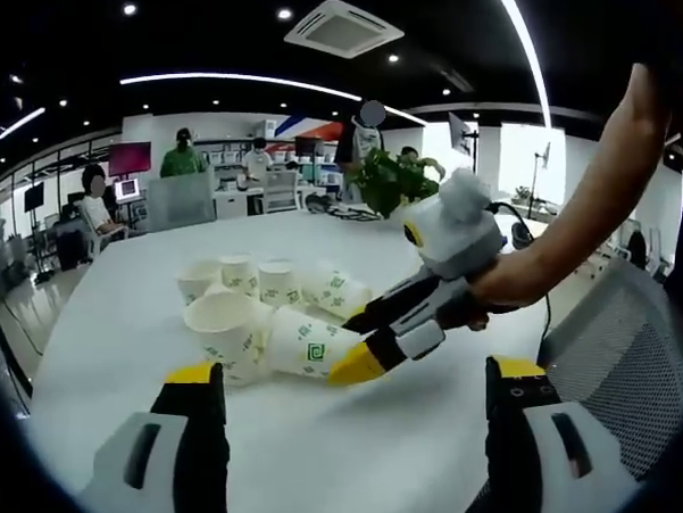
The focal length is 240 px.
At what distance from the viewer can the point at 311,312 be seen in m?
0.355

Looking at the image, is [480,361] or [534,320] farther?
[534,320]

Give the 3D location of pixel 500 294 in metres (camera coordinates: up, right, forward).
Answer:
(-0.030, 0.122, 0.154)

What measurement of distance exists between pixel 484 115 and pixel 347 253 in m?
6.072

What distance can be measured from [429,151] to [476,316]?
6383mm

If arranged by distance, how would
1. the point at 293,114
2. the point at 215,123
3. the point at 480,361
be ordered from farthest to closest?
the point at 293,114 > the point at 215,123 > the point at 480,361

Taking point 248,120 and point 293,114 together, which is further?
point 293,114

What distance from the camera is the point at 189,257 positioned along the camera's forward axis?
0.557m

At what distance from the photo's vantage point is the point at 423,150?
5.661 meters

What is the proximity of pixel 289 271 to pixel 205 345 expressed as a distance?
0.145m

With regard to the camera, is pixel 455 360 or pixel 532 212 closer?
pixel 455 360

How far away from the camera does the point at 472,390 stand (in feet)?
0.652

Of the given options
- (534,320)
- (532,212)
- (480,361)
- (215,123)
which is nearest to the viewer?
(480,361)

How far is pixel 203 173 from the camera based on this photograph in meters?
1.315

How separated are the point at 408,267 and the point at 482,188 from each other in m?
0.383

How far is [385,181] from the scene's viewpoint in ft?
2.477

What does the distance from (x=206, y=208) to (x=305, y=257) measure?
1.142 metres

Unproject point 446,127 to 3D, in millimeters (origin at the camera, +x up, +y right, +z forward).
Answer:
(3262, 2626, 5056)

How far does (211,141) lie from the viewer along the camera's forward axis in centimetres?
403.6

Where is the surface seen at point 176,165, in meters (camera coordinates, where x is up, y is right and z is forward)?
(0.852, -1.596, 1.788)

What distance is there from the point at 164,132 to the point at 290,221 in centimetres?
456.8

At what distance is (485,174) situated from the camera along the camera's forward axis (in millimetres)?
4756

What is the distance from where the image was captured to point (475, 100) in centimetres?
377.6
